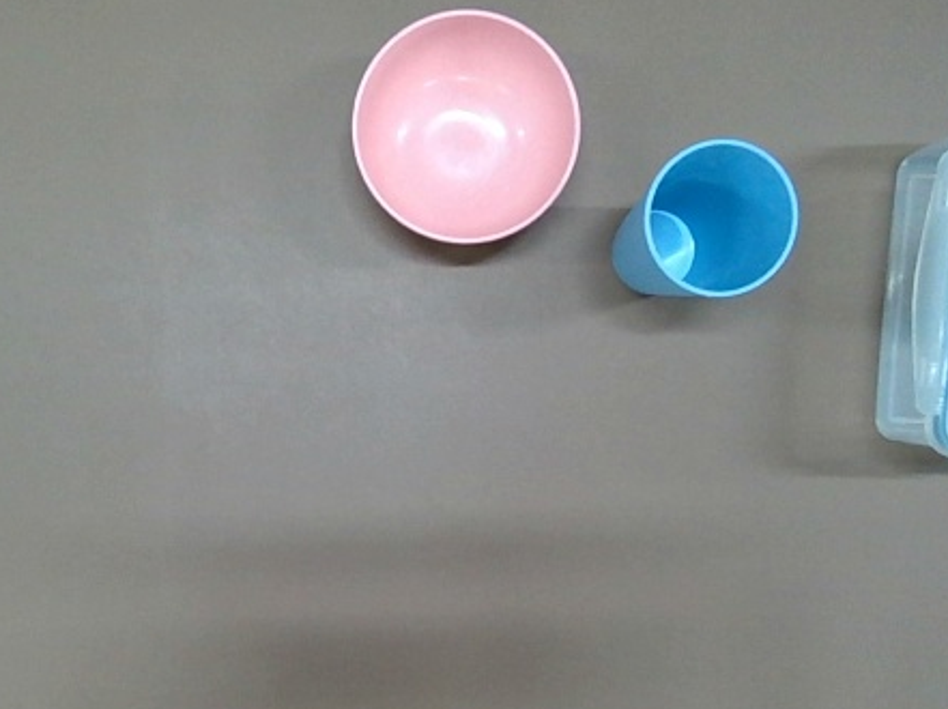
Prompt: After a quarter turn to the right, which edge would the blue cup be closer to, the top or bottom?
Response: bottom

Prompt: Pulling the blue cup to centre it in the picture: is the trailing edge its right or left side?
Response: right

